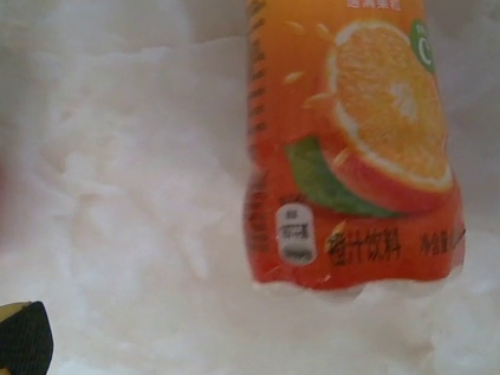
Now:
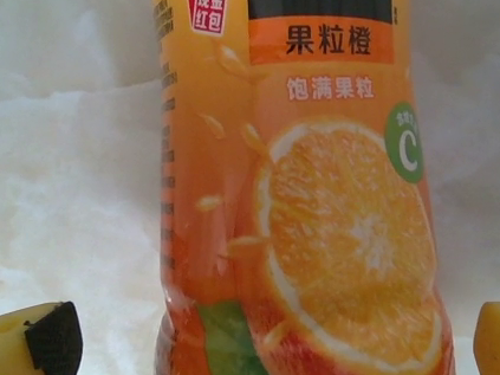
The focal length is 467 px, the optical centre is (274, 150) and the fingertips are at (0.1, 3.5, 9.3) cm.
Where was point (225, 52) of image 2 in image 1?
out of view
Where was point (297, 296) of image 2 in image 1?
[356, 129]
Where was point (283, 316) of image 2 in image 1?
[346, 143]
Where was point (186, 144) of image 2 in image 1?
[274, 45]
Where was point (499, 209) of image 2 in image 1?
[493, 130]
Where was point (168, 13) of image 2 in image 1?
out of view
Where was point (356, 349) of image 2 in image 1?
[395, 165]
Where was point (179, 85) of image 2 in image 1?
[267, 8]
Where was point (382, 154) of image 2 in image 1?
[408, 46]
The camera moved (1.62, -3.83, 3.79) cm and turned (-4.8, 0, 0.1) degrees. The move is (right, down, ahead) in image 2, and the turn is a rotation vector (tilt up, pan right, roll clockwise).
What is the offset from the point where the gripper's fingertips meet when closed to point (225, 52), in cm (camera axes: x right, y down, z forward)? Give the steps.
In image 1: out of view, so can't triangulate
Depth: about 8.1 cm
Right of the camera = (x - centre x) * depth / focal length = (225 - 274) * 8.1 / 467 = -0.8 cm
Down from the camera = (y - centre y) * depth / focal length = (52 - 150) * 8.1 / 467 = -1.7 cm
From the fingertips = (right, down, depth) - fingertips = (-0.8, -1.7, 8.1) - (0.1, 3.5, 9.3) = (-0.9, -5.2, -1.2) cm
Between the fingers? no
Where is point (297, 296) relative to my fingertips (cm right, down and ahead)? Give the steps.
In image 1: (356, 129)
Lens distortion: small
With the camera's turn undone = (356, 129) rotated by (4.8, 0, -0.1) degrees = (357, 89)
Disparity in y = 89 - 296 = -207 px
Pixels from centre = 89 - 150 = -61 px
Depth = (focal length * move down - pixels from centre * move ahead) / disparity = (467 * (-3.83) - (-61) * 3.79) / (-207) = (-1788.61 - (-231.19)) / (-207) = -1557.42 / (-207) = 7.5 cm
Right of the camera = (x - centre x) * depth / focal length = (297 - 274) * 7.5 / 467 = 0.4 cm
Down from the camera = (y - centre y) * depth / focal length = (296 - 150) * 7.5 / 467 = 2.3 cm
From the fingertips = (right, down, depth) - fingertips = (0.4, 2.3, 7.5) - (0.1, 3.5, 9.3) = (0.3, -1.2, -1.8) cm
Between the fingers? no
